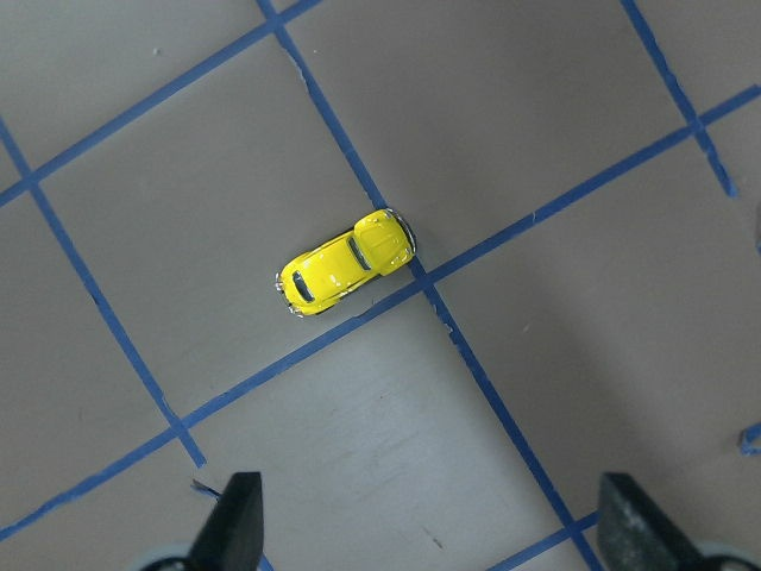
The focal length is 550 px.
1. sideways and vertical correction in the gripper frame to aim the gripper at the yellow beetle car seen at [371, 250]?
21mm to the left and 59mm up
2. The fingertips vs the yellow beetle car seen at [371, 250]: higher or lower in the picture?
lower
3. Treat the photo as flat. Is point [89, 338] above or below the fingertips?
above
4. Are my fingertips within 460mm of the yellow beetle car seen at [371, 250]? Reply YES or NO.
YES
